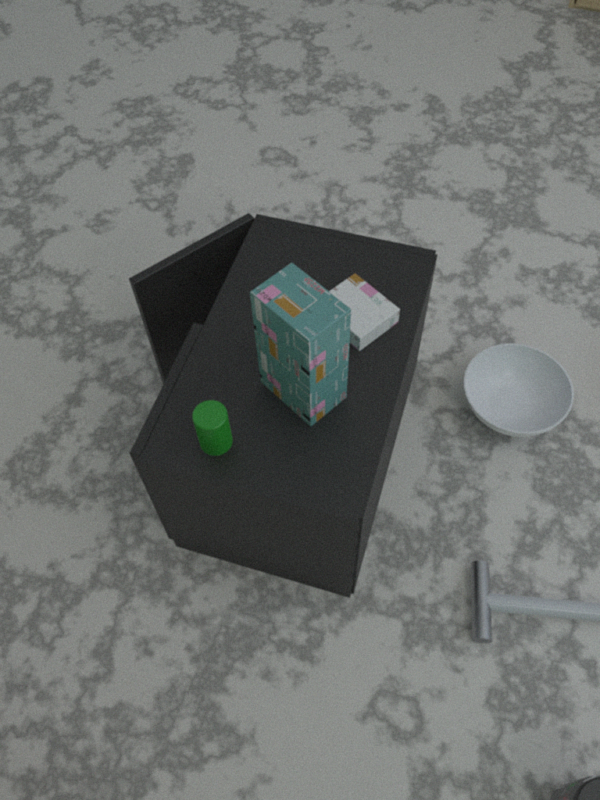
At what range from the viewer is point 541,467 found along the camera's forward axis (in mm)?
1151

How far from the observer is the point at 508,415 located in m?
1.199

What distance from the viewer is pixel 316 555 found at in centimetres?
94.2

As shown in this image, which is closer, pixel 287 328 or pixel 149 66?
pixel 287 328

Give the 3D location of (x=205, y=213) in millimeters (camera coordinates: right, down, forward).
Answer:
(-193, -378, 1475)

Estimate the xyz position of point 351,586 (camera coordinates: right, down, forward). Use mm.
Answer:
(70, 257, 1002)

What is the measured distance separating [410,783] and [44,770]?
469 millimetres

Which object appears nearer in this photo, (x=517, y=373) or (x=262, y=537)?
(x=262, y=537)

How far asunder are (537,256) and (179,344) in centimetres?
70.8

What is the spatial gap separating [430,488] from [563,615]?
0.260 metres

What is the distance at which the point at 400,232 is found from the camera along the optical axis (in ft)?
4.706

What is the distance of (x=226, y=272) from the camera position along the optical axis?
44.33 inches

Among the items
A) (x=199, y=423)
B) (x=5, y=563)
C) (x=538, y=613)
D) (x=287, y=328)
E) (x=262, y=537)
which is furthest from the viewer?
(x=5, y=563)

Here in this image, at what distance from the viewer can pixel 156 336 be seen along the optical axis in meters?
1.124

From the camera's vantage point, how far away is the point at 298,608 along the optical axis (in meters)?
1.040

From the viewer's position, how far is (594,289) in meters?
1.345

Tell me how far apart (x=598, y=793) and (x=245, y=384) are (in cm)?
61.6
